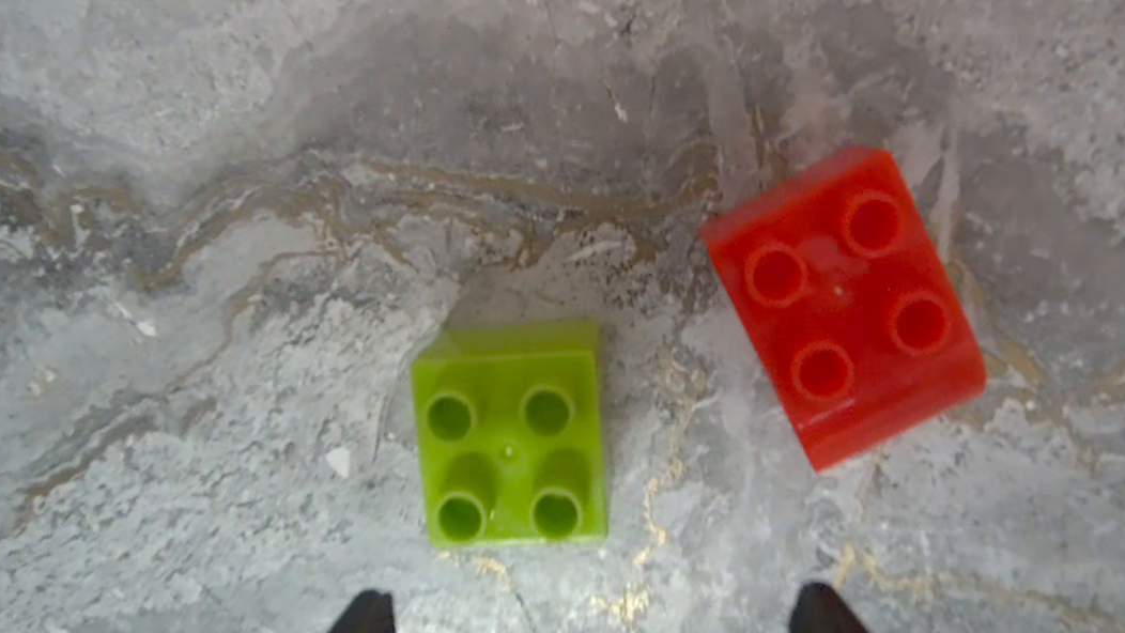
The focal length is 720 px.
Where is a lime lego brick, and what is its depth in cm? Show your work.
Position in the image: (502, 384)
Opposite edges: (418, 440), (601, 429)
Apparent size = √((601 − 418)² + (440 − 429)²) = 183 px
Physical size ≈ 3.1 cm
Depth = focal length × physical size / apparent size = 720 × 3.1 / 183 = 12.2 cm
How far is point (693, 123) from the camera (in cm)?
13.4
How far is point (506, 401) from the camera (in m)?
0.123
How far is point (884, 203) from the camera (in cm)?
11.1
